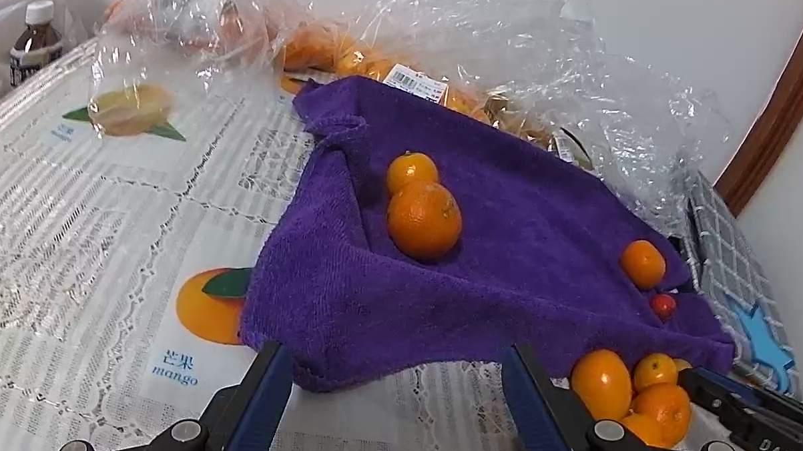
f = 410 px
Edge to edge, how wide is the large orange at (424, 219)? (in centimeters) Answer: Close to 3.9cm.
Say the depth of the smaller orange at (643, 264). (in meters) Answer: The depth is 0.295m.
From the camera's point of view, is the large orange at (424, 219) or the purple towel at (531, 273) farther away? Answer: The purple towel, by depth.
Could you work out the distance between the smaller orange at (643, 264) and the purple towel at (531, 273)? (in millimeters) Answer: The distance is about 121mm.
